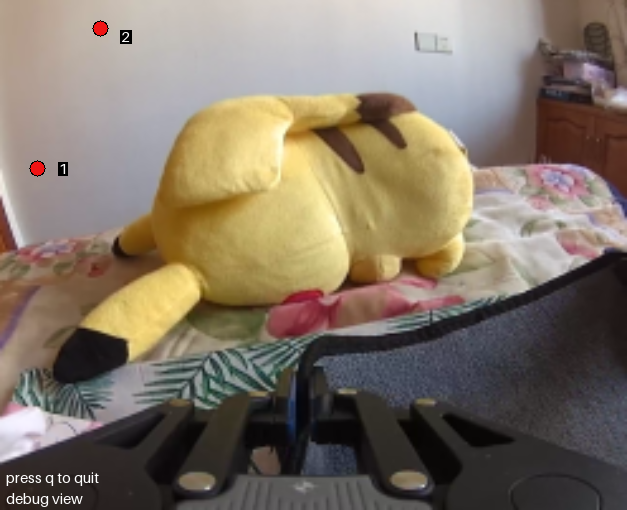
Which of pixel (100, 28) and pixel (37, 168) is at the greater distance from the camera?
Pixel (37, 168) is more distant.
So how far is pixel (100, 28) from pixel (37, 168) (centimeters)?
Looks like 61.4 cm.
